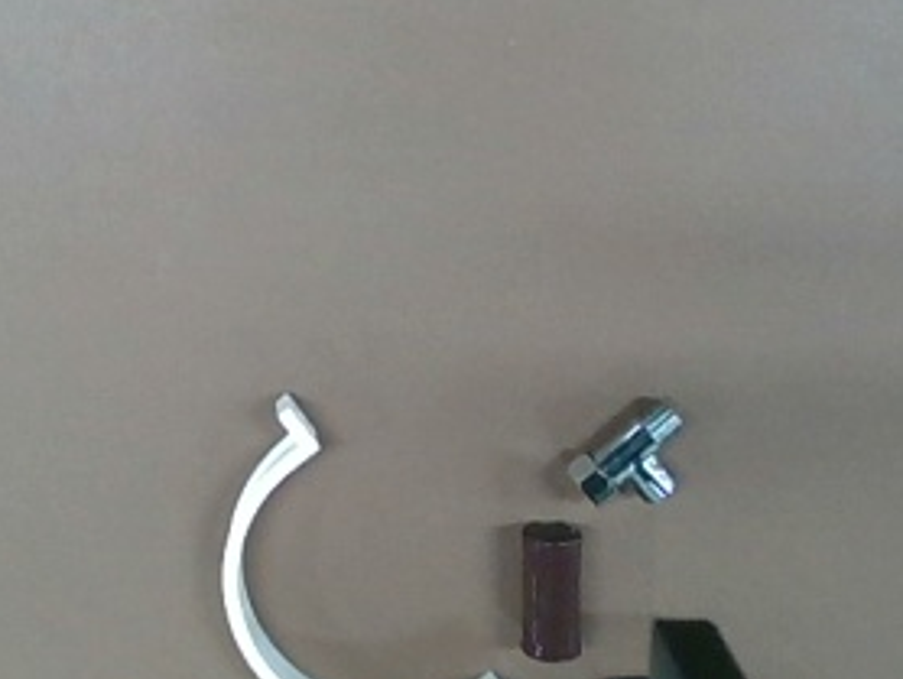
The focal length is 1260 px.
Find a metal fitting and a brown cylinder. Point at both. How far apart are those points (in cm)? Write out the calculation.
Metal fitting: at (618, 459), depth ≈ 60.3 cm
Brown cylinder: at (547, 540), depth ≈ 60.5 cm
Difference in the image plane ≈ 5.2 cm
Depth difference = 60.5 - 60.3 = 0.2 cm
Straight-line distance = sqrt(difference in the image plane^2 + depth difference^2) = sqrt(5.2^2 + 0.2^2) = 5.2 cm
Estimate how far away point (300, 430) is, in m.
0.603
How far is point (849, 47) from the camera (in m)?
0.604
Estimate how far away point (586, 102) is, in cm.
60.5
